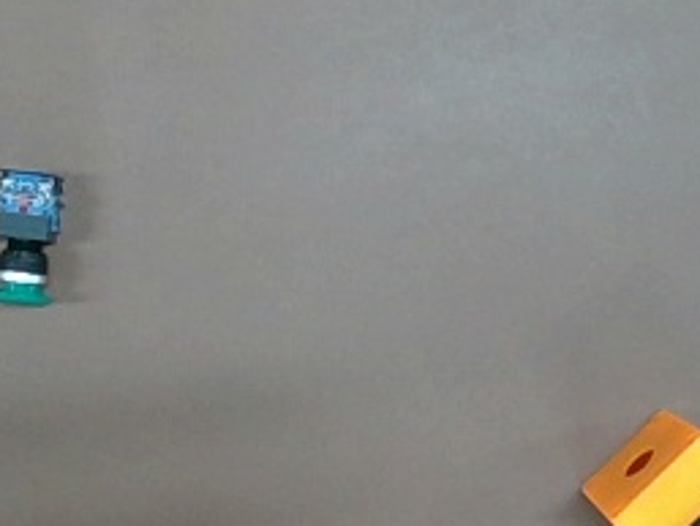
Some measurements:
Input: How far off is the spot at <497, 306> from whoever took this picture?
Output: 652 mm
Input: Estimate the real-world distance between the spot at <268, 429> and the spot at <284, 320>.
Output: 69 mm
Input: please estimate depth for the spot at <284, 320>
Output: 649 mm
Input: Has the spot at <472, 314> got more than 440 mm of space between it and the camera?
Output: Yes
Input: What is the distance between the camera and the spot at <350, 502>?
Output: 657 mm
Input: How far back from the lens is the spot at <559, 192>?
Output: 649 mm
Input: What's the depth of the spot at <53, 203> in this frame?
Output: 618 mm
